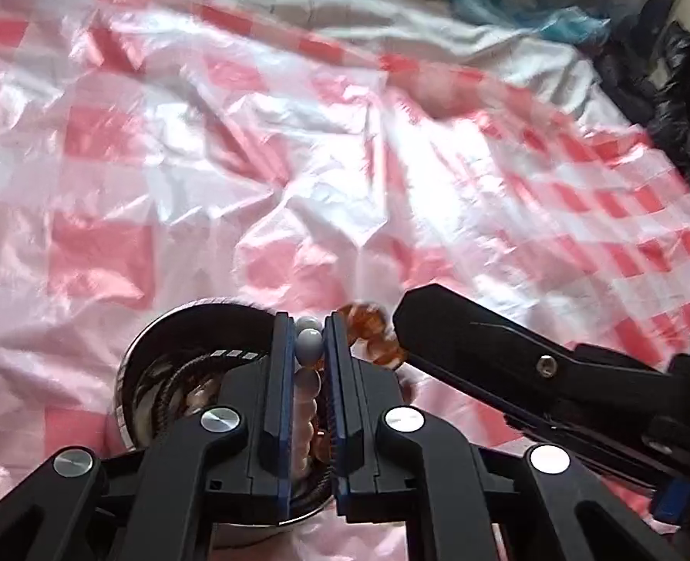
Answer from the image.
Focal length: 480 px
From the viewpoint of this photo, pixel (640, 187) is 26.8 in away.
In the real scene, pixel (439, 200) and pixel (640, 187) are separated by 20.0 in, point to point.
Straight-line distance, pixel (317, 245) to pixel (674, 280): 20.8 in.
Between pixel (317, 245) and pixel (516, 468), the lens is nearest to pixel (516, 468).
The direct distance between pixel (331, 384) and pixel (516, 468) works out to 1.7 in.
